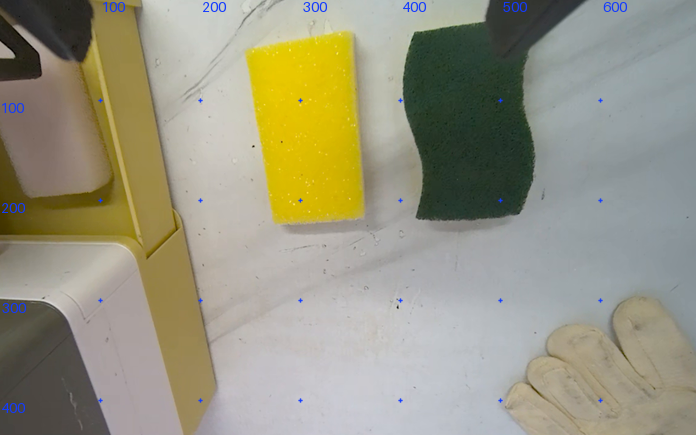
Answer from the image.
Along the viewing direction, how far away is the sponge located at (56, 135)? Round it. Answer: Close to 29cm.
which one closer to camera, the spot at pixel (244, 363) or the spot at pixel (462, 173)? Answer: Closer: the spot at pixel (462, 173)
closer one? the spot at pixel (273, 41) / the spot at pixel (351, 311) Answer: The spot at pixel (273, 41) is closest.
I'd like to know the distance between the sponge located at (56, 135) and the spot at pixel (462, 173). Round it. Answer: The distance is about 29cm.
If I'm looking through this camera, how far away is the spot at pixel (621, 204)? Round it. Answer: 31cm from the camera.
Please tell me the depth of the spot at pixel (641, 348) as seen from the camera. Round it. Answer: Depth: 33cm.
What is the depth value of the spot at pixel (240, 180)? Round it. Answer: It's 32cm away.
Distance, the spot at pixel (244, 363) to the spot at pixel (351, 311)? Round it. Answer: Estimated: 12cm.
